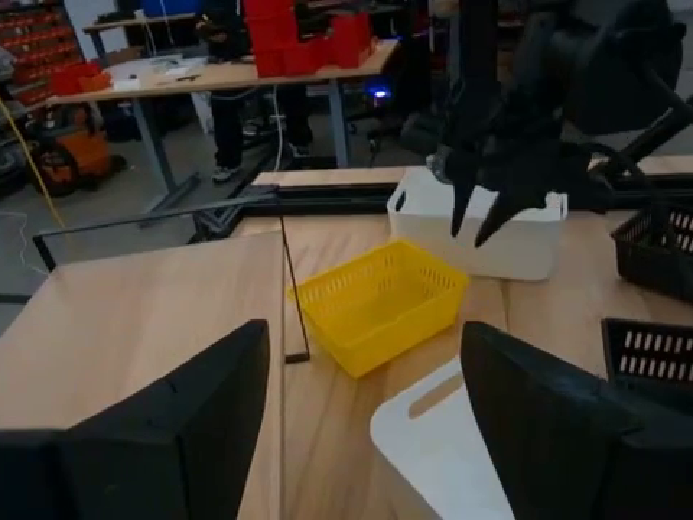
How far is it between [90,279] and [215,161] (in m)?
3.435

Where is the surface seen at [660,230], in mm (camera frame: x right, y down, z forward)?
(374, -35, 565)

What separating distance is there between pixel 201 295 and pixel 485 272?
13.63 inches

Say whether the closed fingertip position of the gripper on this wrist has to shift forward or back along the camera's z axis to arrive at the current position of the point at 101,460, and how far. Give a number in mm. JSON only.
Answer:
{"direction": "back", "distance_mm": 70}

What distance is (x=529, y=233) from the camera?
1.679 feet

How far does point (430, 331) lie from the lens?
0.472 m

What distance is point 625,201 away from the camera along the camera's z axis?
667mm

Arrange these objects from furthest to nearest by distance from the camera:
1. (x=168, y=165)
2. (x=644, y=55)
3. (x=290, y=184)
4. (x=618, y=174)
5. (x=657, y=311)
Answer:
(x=168, y=165)
(x=290, y=184)
(x=618, y=174)
(x=657, y=311)
(x=644, y=55)

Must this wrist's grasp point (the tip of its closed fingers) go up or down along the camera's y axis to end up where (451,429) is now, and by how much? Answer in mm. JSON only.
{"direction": "down", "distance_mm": 98}

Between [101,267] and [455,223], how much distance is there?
317 millimetres

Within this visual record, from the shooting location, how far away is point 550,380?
0.075 meters

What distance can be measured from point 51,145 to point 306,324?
3937mm

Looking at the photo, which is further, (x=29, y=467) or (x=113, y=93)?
(x=113, y=93)

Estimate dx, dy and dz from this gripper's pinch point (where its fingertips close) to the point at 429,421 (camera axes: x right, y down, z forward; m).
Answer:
(0.051, 0.091, 0.213)

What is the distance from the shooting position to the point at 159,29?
4863 millimetres

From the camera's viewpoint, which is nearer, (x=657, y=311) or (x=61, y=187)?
(x=657, y=311)

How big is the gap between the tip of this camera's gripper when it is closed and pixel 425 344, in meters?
0.373

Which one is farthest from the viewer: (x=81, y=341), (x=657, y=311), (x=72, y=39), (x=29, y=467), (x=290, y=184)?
(x=72, y=39)

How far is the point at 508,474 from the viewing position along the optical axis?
0.281 feet

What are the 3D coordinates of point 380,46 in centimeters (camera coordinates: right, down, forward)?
(18.8, -119.4, 263.2)

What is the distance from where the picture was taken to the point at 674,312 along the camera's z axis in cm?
47.4

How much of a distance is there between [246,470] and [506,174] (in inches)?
13.00

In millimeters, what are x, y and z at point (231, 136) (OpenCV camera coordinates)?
(-839, -899, 3385)

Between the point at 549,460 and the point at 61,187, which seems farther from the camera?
the point at 61,187

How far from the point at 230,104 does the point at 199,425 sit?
3500 mm

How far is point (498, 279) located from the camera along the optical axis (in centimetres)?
55.1

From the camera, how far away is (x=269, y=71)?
2.461 m
